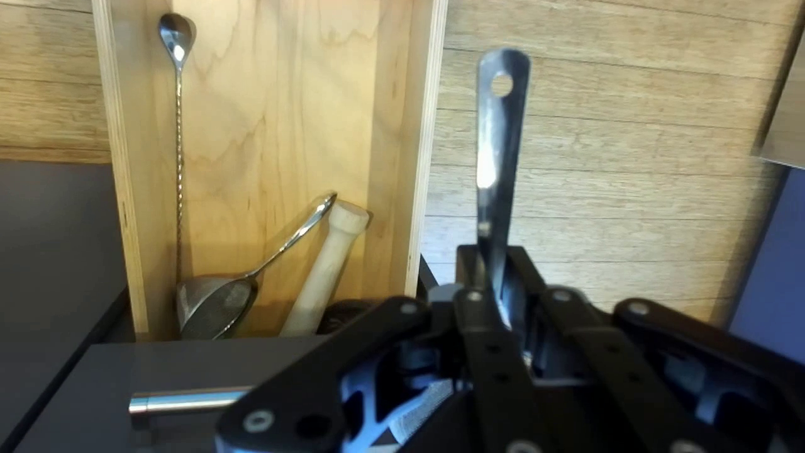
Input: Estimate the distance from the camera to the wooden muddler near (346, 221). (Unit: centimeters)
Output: 48.5 cm.
